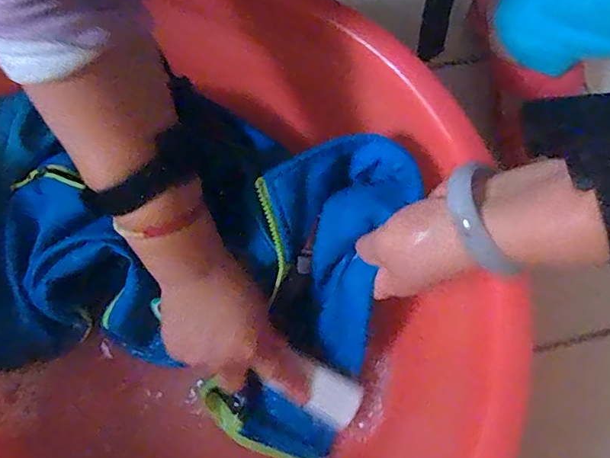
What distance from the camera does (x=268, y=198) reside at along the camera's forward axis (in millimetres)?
355

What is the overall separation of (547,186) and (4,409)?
0.45 meters

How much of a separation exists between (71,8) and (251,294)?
231 millimetres

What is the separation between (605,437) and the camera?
0.56 meters

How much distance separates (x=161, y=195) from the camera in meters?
0.30

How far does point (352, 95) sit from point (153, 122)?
192mm

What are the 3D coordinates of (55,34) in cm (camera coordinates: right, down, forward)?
(-11.9, -9.2, 21.5)

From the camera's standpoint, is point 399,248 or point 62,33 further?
point 399,248

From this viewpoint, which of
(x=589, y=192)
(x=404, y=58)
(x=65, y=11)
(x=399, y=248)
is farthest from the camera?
(x=404, y=58)

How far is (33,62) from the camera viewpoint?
225 mm

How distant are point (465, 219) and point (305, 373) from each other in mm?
204

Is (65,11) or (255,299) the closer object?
(65,11)

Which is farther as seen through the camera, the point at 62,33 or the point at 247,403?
the point at 247,403

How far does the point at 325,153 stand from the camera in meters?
0.36

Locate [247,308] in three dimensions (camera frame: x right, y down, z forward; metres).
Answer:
(-0.044, 0.059, 0.370)

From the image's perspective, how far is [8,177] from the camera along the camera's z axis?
1.341 ft

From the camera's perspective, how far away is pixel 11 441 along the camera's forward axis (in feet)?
1.34

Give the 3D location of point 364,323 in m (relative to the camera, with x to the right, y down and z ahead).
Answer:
(0.046, 0.075, 0.405)

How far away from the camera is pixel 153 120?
0.972ft

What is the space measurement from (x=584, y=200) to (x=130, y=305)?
339mm

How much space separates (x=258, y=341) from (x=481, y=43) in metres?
0.40

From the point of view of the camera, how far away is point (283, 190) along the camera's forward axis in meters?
0.36

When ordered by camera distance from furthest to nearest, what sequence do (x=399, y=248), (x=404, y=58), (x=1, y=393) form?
(x=1, y=393) > (x=404, y=58) > (x=399, y=248)
